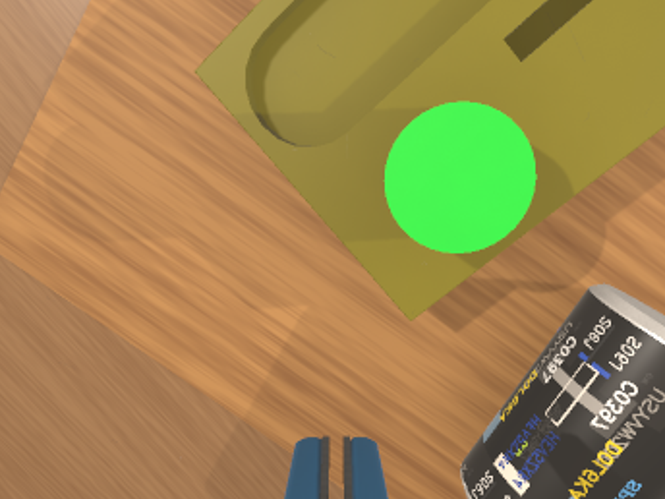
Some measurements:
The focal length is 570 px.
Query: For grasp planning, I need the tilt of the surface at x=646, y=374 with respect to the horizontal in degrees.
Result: 27
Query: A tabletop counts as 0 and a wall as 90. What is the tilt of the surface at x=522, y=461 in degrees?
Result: 51
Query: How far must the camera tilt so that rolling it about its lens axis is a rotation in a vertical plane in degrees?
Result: 76
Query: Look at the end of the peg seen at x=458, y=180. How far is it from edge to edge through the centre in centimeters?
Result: 5.0
